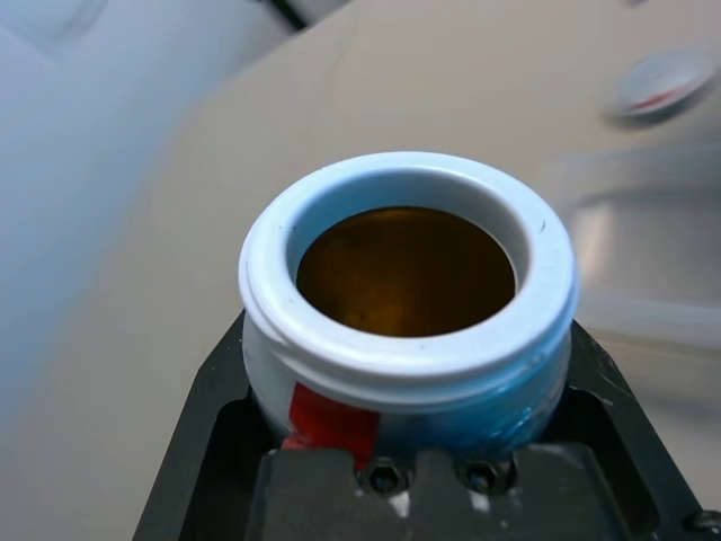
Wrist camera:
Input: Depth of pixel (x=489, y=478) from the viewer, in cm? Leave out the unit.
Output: 6.3
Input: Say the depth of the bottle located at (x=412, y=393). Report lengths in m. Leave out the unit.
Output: 0.062
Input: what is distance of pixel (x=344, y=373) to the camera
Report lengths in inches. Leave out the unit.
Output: 2.5
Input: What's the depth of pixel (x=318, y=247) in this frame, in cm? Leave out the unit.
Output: 9.2
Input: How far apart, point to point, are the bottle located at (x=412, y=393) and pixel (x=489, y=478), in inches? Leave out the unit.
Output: 0.6
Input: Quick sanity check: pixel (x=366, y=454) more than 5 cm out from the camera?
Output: yes
